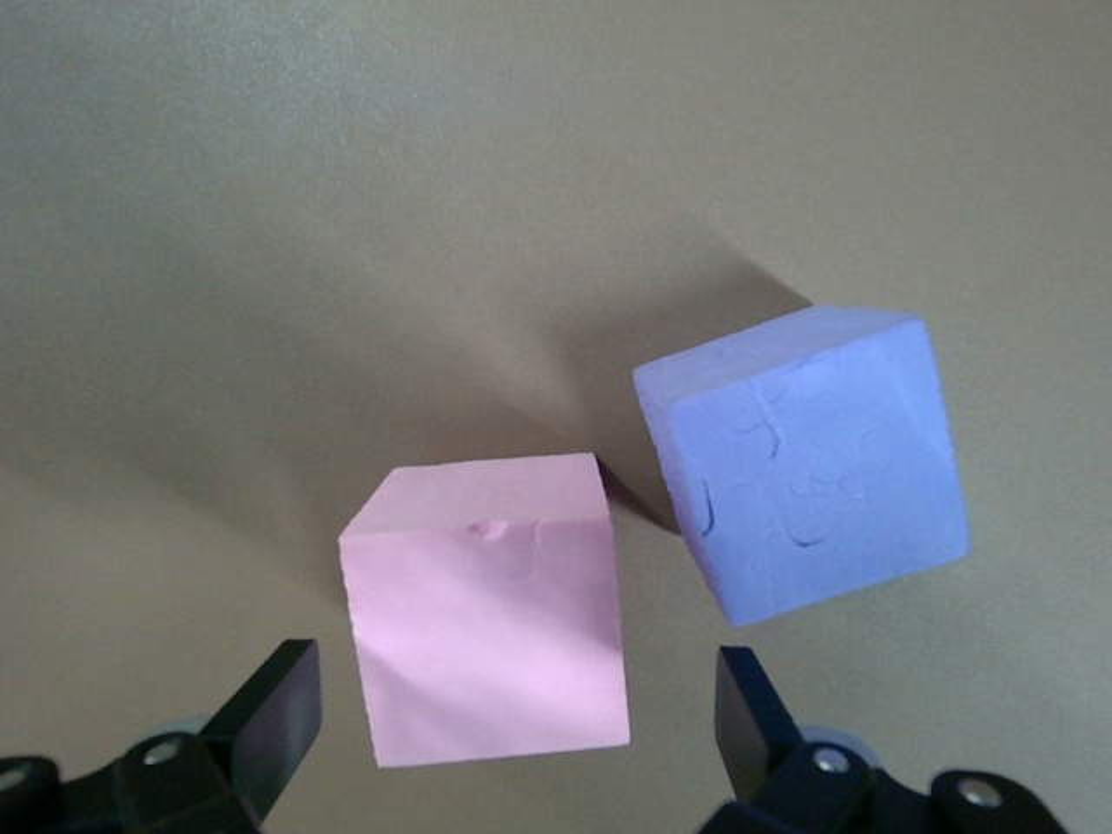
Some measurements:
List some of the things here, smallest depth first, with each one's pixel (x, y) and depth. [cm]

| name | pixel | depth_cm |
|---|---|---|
| blue cube | [807, 456] | 15.0 |
| pink cube | [483, 595] | 15.1 |

